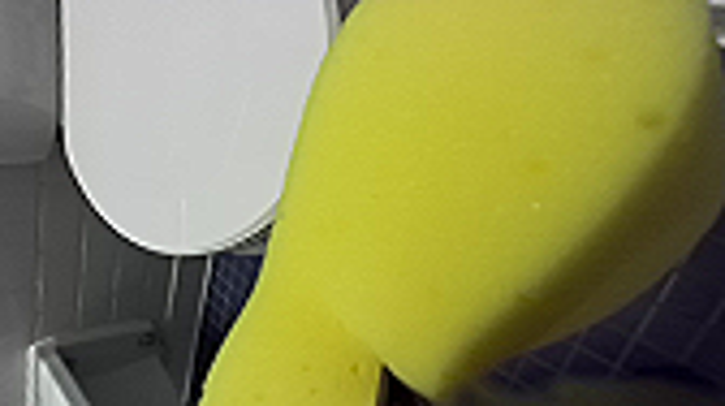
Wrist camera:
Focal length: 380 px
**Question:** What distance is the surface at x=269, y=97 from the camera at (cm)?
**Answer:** The surface at x=269, y=97 sits about 26.0 cm away.

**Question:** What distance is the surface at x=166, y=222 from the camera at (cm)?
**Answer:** The surface at x=166, y=222 sits about 35.9 cm away.

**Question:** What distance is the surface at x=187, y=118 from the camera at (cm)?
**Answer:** The surface at x=187, y=118 sits about 32.5 cm away.

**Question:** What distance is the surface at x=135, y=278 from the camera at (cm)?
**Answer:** The surface at x=135, y=278 sits about 100.5 cm away.

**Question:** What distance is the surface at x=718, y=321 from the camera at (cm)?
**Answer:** The surface at x=718, y=321 sits about 43.8 cm away.

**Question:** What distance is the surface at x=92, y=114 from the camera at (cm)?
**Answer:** The surface at x=92, y=114 sits about 43.8 cm away.

